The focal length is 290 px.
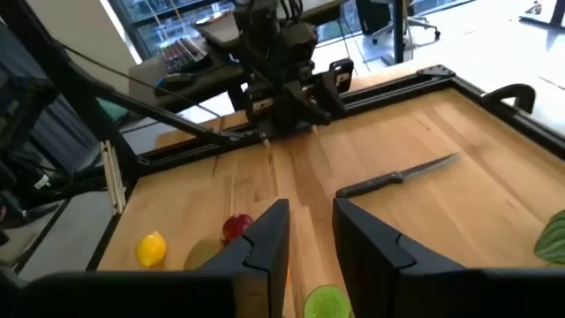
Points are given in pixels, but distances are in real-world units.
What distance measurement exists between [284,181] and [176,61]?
746mm

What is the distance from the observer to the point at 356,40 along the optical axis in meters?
3.415

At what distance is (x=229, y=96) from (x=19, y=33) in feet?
1.633

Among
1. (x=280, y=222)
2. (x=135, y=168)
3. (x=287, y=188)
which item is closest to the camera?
(x=280, y=222)

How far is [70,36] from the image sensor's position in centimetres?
284.9

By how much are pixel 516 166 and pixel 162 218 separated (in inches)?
22.82

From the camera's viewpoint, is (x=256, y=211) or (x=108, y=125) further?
(x=108, y=125)

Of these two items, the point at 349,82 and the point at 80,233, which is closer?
the point at 349,82

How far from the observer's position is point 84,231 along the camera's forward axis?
6.359 feet

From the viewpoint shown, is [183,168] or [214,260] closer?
[214,260]

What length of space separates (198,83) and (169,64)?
24.1cm

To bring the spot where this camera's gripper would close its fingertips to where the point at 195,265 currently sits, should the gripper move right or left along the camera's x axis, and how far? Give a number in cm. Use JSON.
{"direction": "left", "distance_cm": 13.0}

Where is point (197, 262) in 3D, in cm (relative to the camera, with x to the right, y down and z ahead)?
(-11.8, 13.3, 36.7)

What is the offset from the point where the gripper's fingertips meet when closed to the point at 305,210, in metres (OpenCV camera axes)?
(0.017, 0.061, 0.338)

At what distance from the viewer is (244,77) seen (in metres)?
0.872

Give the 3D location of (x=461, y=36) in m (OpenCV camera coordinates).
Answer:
(1.711, -1.217, 2.804)

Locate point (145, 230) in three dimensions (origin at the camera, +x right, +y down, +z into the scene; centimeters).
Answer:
(-25.5, 12.7, 50.5)

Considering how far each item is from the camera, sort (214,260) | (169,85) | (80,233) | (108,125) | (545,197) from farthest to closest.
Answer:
(80,233) → (169,85) → (108,125) → (545,197) → (214,260)

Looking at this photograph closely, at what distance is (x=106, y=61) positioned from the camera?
3039mm

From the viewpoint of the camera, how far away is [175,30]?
3.284 meters

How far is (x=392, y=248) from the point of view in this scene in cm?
6.6

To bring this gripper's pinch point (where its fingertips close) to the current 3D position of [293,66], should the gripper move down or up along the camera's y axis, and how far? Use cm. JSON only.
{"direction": "up", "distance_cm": 15.4}

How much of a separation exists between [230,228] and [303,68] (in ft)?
0.830

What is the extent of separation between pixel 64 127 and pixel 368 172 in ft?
10.163

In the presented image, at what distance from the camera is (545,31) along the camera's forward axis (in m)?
2.456

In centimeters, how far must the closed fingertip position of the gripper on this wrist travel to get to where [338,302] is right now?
23.2

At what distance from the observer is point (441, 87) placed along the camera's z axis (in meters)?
0.612
